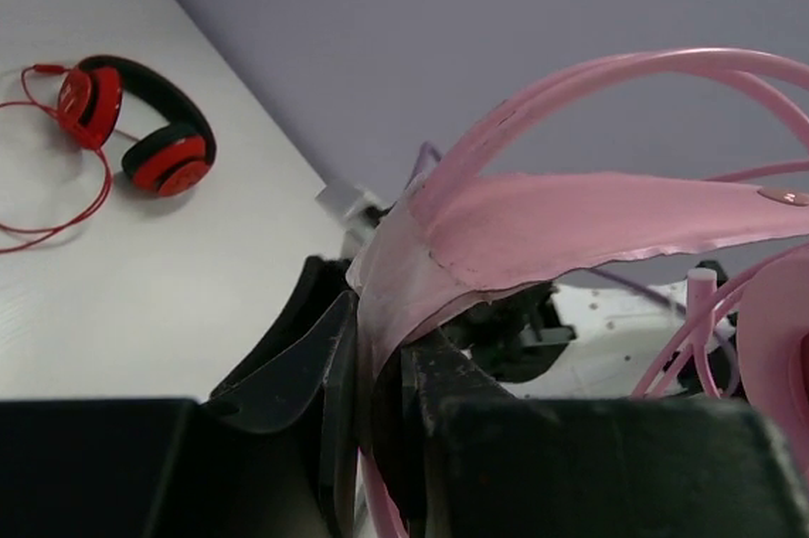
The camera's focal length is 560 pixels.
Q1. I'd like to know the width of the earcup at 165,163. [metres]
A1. 0.084

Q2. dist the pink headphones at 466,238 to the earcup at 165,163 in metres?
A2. 0.525

